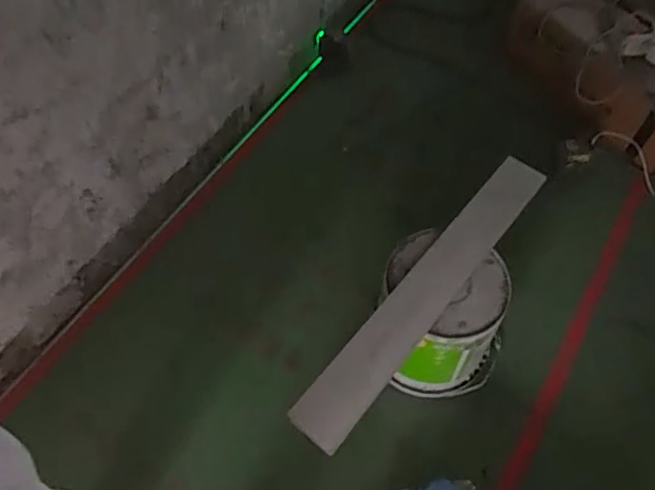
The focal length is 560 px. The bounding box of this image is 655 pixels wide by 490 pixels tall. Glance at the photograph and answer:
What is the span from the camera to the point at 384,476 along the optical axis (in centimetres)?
143.1

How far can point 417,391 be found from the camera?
4.893ft

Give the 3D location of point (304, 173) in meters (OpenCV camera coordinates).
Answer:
(-0.084, -0.266, 2.085)

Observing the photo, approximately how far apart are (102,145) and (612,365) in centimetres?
159.7

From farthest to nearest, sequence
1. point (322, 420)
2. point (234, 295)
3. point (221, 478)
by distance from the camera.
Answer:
1. point (234, 295)
2. point (221, 478)
3. point (322, 420)

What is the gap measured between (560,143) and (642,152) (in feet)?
0.884

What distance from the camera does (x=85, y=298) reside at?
1.680 m

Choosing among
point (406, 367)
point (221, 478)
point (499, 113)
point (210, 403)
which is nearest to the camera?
point (406, 367)

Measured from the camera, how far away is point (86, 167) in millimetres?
1420

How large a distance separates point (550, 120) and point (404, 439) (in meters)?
1.187

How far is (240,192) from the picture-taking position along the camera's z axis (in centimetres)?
203.0

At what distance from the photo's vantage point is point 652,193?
187.6 centimetres

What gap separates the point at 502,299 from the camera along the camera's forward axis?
1.250m

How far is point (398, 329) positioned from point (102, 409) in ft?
2.966

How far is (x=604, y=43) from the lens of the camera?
1.899 metres

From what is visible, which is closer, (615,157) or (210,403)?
(210,403)

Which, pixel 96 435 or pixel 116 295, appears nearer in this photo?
pixel 96 435

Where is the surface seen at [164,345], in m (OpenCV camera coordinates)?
(-0.494, 0.306, 1.694)

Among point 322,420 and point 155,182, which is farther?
point 155,182

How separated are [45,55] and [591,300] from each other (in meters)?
1.665

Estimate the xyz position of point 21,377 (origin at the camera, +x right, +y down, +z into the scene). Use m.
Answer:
(-0.848, 0.367, 1.551)

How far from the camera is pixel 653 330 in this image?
1720 millimetres

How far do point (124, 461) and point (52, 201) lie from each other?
2.290 ft
